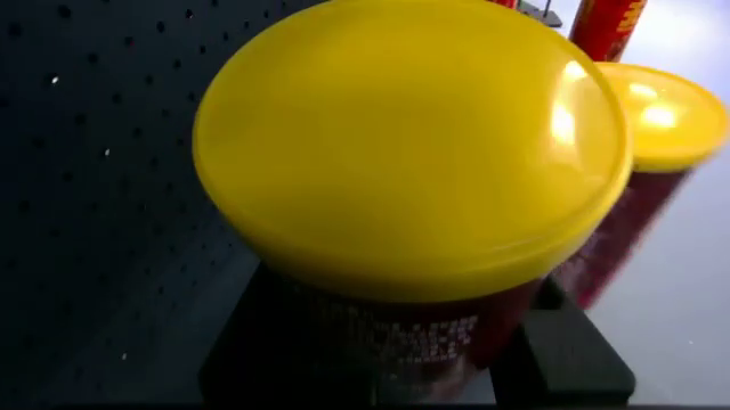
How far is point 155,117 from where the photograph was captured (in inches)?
11.12

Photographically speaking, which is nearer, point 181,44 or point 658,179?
point 658,179

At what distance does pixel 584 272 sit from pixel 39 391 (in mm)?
359

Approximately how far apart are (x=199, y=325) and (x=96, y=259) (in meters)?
0.108

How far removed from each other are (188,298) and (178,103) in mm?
180

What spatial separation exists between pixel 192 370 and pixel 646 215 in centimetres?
33.3

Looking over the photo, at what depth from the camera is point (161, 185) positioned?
301 millimetres

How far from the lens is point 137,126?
0.272 m

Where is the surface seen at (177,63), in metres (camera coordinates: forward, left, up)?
(0.290, 0.147, 0.117)

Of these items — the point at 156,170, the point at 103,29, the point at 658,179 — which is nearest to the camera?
the point at 658,179

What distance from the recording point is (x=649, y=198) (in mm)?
153

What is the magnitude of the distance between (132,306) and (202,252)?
7.3cm

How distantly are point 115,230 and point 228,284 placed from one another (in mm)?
120

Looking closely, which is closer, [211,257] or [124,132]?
[124,132]

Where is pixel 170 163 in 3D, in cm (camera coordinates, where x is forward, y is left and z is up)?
(30.3, 15.9, 4.0)

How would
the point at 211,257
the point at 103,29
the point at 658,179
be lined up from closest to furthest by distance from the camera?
the point at 658,179
the point at 103,29
the point at 211,257

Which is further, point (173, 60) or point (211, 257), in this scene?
point (211, 257)

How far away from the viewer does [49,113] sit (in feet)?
0.737

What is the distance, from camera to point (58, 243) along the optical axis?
24.6 centimetres

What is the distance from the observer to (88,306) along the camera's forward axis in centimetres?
27.4

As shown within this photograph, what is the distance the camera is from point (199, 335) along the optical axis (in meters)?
0.332

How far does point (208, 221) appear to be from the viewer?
1.149 feet

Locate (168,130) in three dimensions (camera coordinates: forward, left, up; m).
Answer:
(0.294, 0.156, 0.065)
